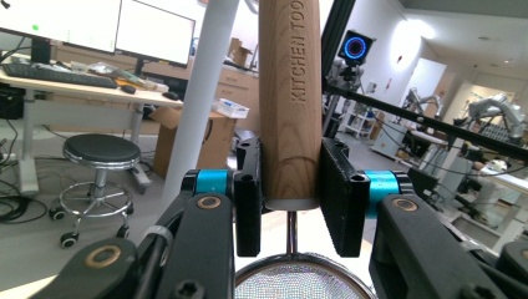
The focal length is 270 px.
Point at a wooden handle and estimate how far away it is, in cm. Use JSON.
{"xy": [288, 16], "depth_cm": 10.1}
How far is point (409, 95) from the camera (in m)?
5.31
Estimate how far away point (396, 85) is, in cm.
551.9
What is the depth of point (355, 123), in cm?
601.6
